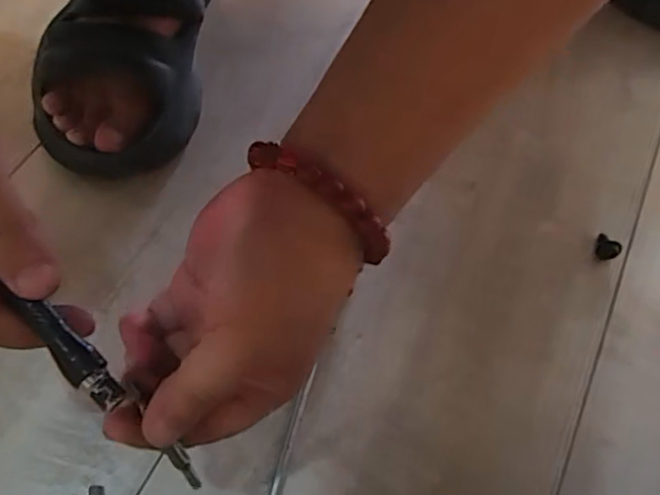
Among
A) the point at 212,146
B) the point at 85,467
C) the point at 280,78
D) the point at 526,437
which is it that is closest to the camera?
the point at 85,467

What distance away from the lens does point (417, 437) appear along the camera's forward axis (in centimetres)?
34.2

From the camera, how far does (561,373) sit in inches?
14.59

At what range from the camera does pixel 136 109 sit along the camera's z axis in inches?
15.67

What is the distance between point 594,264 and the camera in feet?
1.351

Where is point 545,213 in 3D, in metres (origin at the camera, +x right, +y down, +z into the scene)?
(0.145, -0.023, 0.428)

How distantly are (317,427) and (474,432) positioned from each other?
8.9cm

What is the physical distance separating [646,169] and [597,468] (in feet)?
0.746

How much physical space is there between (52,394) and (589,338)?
0.326m

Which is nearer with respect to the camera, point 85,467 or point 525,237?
point 85,467

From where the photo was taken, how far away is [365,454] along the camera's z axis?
33.5 centimetres

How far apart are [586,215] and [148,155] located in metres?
0.302

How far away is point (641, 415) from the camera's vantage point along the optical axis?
362 millimetres

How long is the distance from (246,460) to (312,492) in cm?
4.0

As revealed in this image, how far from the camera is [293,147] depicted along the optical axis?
23.8 centimetres

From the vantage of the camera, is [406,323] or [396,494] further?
[406,323]

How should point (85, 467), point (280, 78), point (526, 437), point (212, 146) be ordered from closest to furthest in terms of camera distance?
1. point (85, 467)
2. point (526, 437)
3. point (212, 146)
4. point (280, 78)

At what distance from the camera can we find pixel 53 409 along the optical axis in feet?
1.081

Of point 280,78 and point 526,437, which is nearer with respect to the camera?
point 526,437

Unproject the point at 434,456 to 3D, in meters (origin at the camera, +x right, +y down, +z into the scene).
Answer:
(0.058, 0.117, 0.339)

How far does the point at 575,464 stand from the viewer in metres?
0.344

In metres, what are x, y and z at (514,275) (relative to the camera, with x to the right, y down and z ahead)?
(0.116, 0.019, 0.396)

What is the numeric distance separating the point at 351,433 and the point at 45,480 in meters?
0.172
